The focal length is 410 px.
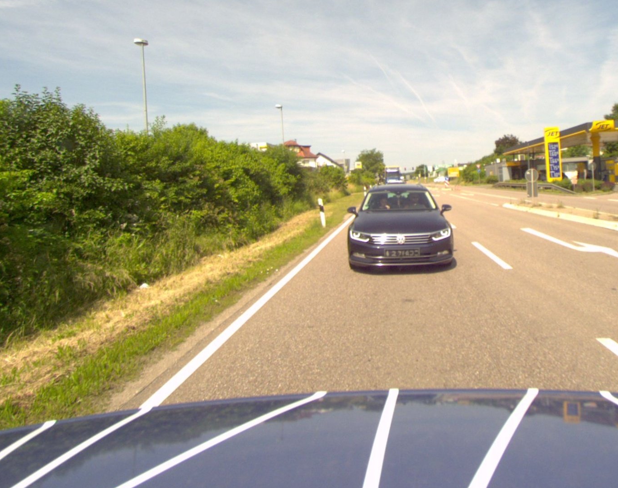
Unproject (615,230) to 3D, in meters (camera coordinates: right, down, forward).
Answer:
(8.04, -0.27, 9.48)

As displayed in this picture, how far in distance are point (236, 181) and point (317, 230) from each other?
3842 millimetres

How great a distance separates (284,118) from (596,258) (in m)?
34.4

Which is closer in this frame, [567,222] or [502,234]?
[502,234]

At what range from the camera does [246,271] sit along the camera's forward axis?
27.1 feet

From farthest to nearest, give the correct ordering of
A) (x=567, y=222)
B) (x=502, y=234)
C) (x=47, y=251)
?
(x=567, y=222) > (x=502, y=234) > (x=47, y=251)

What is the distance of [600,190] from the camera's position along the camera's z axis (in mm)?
27431

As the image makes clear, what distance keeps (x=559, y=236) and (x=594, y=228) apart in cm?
152

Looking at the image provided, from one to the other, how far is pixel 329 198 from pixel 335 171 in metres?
10.9

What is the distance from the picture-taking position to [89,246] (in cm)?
866

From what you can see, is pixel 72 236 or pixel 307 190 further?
pixel 307 190

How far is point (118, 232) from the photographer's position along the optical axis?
9.90 m

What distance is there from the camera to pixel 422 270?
661cm

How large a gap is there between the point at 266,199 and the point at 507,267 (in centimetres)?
1340

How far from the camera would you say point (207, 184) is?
13.8 meters

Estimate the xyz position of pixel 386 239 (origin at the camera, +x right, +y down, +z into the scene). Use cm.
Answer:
(128, -7, 657)

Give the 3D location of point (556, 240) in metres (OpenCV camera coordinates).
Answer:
(6.24, -0.03, 9.43)

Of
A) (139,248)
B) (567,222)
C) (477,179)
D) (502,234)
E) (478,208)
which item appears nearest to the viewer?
(139,248)

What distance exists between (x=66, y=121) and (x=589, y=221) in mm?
14042

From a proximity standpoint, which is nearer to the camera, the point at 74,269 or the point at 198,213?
the point at 74,269

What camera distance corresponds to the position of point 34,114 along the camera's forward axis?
9.68 m

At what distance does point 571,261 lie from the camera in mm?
7145

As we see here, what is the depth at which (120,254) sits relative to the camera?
955 cm
